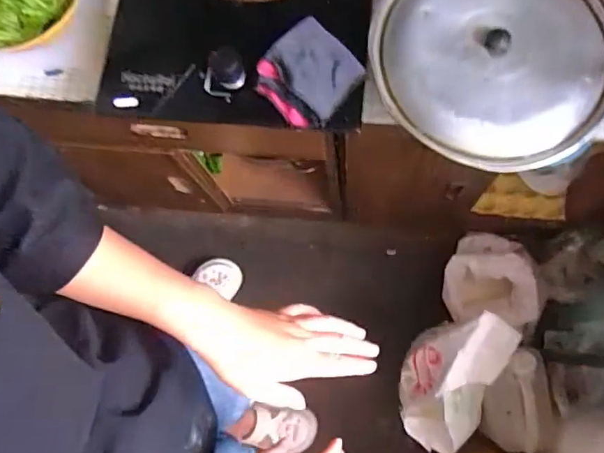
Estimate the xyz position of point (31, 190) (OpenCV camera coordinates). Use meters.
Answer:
(-0.182, -0.025, 0.365)

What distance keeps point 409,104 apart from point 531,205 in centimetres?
74.7

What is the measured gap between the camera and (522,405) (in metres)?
0.986

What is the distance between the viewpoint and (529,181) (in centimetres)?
111.8

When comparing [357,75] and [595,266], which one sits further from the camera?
[595,266]

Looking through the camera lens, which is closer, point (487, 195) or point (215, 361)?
point (215, 361)

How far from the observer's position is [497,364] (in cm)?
91.2

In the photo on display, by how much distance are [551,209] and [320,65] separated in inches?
32.04

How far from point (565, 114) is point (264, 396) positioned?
0.455 m

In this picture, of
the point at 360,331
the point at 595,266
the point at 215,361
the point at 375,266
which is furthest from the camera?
the point at 375,266

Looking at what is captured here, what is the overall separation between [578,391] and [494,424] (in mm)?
179

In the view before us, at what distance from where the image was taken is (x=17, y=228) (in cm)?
36.4

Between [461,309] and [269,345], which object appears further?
[461,309]

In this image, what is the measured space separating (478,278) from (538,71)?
0.681 m

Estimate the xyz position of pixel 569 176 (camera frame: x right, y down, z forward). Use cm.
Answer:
(59.0, -10.8, 106.1)

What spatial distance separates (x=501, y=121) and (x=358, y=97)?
6.79 inches

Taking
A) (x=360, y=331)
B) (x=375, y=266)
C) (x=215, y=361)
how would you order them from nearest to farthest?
(x=215, y=361) → (x=360, y=331) → (x=375, y=266)

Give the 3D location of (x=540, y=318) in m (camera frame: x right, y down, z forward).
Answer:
(0.560, 0.216, 1.134)

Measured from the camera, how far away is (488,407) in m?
1.016

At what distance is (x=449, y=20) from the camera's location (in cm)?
60.0

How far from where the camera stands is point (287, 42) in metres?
0.631

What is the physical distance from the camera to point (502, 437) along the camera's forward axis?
1.003 m

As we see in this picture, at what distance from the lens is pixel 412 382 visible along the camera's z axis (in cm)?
106.4
